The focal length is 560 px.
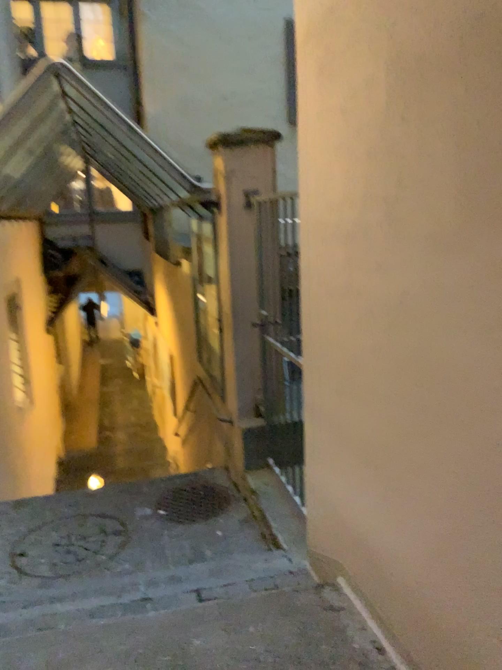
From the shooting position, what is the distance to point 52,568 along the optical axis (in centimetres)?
289

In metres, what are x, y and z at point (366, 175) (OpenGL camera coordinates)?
(0.33, 0.44, -1.60)

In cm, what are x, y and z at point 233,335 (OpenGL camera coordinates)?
(-11, -5, -363)

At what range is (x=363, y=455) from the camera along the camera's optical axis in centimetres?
180

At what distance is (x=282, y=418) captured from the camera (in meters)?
3.32

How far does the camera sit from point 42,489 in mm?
4000

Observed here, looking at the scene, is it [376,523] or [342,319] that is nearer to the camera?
[376,523]

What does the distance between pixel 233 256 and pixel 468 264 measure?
2.59 meters

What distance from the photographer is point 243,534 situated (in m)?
3.19

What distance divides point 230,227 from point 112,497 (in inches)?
78.8

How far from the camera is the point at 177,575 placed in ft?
8.46

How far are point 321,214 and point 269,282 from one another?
1551 millimetres

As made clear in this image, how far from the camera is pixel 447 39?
3.83ft

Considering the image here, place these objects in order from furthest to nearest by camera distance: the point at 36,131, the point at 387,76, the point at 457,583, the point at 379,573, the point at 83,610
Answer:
the point at 36,131 > the point at 83,610 > the point at 379,573 > the point at 387,76 > the point at 457,583

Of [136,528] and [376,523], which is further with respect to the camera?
[136,528]

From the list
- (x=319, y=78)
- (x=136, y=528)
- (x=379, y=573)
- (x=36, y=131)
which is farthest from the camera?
(x=36, y=131)

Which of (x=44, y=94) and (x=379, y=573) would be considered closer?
(x=379, y=573)

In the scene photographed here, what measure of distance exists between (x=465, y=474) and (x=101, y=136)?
367 cm

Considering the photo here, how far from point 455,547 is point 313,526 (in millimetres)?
1075

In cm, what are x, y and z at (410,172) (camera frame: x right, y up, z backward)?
(39, 38, -137)

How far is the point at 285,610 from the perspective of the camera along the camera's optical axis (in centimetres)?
189

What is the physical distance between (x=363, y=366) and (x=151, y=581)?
155cm

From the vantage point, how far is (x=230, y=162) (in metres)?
3.52
